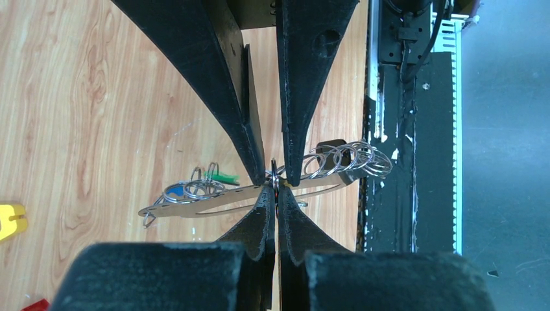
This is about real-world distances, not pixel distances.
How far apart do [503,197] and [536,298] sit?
13.3 centimetres

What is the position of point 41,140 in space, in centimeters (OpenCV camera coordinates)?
(-31.7, -2.3, 36.9)

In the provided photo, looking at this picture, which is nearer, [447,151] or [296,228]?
[296,228]

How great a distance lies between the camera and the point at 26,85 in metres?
0.376

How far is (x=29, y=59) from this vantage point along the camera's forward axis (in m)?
0.380

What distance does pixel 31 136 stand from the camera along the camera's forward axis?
369 mm

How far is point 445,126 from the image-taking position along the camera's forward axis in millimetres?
382

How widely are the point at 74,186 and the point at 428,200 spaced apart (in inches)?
18.35

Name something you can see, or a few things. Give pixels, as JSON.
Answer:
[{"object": "grey flat keyring", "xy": [215, 204]}]

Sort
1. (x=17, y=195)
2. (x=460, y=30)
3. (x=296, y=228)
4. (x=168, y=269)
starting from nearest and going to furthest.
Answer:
(x=168, y=269) < (x=296, y=228) < (x=17, y=195) < (x=460, y=30)

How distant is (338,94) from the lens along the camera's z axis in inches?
15.20

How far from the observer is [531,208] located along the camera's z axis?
1.224 ft

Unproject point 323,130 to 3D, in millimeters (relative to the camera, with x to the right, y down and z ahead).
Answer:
(59, -37, 380)

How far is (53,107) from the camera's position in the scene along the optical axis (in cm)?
37.4

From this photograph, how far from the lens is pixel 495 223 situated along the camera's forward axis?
0.370 m

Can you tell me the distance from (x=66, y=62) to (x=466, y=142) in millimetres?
559

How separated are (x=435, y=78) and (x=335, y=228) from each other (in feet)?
0.819

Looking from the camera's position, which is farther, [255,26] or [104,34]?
[104,34]
